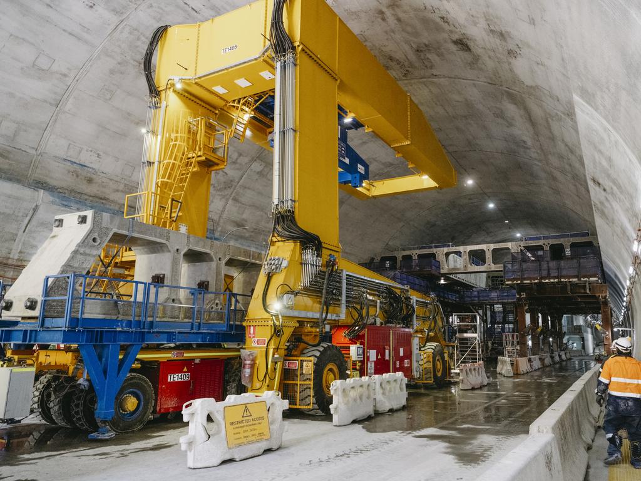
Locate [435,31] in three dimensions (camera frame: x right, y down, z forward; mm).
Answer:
(3336, -6062, 14367)

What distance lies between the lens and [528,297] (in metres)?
31.0

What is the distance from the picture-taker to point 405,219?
29.8m

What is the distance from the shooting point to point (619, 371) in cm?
673

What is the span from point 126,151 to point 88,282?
21.7 feet

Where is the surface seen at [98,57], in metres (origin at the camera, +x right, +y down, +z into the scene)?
(-6.02, -4.97, 13.43)

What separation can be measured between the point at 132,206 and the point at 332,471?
44.7 feet

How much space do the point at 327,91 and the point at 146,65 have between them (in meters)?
4.69

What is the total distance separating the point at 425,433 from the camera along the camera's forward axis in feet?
26.0

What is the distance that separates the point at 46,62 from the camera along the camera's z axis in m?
12.7

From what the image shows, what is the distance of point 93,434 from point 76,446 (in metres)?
0.49

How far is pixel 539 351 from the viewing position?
3503 cm

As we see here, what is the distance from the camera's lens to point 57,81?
1312 cm

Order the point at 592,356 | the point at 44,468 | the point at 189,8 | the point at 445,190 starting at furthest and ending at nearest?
1. the point at 592,356
2. the point at 445,190
3. the point at 189,8
4. the point at 44,468

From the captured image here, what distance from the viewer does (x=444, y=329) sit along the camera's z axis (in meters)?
18.1

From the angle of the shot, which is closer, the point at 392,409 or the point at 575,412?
the point at 575,412

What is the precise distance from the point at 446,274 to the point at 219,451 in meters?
28.5

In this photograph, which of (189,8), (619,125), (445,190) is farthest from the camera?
(445,190)

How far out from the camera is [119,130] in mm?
15039

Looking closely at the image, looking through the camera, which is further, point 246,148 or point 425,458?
point 246,148

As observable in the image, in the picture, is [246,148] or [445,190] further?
[445,190]

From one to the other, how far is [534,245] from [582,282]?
3.62 m

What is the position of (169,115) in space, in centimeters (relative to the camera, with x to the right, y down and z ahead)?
(-370, -307, 1215)
